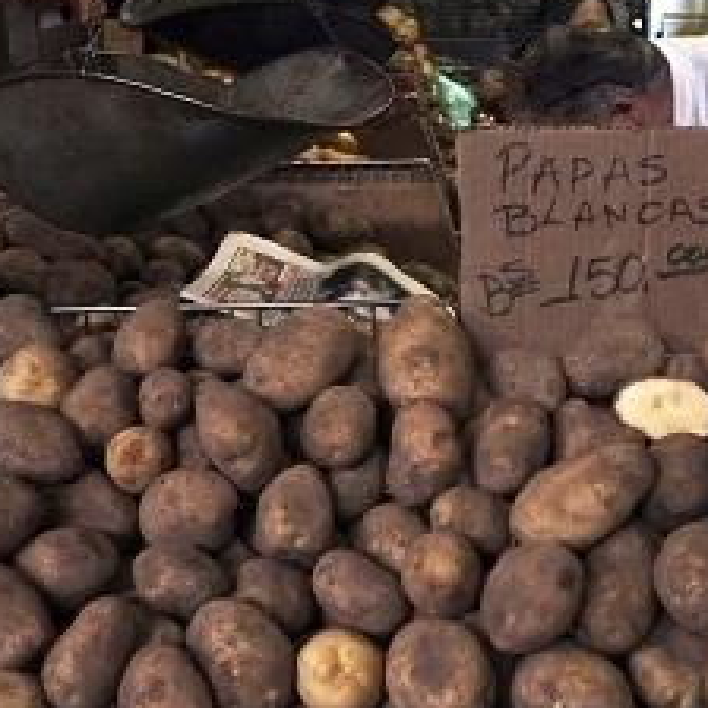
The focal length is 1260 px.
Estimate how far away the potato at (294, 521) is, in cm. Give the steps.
Endpoints: (301, 463), (302, 565)
True size ≈ 11.8 cm
Apparent size = √((302 - 301)² + (565 - 463)²) = 102 px
Depth = focal length × true size / apparent size = 1260 × 11.8 / 102 = 145.8 cm
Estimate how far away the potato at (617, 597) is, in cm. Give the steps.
Endpoints: (629, 524), (614, 656)
True size ≈ 14.8 cm
Apparent size = √((629 - 614)² + (656 - 524)²) = 133 px
Depth = focal length × true size / apparent size = 1260 × 14.8 / 133 = 140.2 cm
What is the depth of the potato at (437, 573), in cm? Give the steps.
Endpoints: (442, 529), (442, 618)
True size ≈ 9.8 cm
Apparent size = 618 - 529 = 89 px
Depth = focal length × true size / apparent size = 1260 × 9.8 / 89 = 138.7 cm
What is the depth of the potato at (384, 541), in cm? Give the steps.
Endpoints: (354, 524), (405, 557)
True size ≈ 7.1 cm
Apparent size = √((405 - 354)² + (557 - 524)²) = 61 px
Depth = focal length × true size / apparent size = 1260 × 7.1 / 61 = 146.7 cm
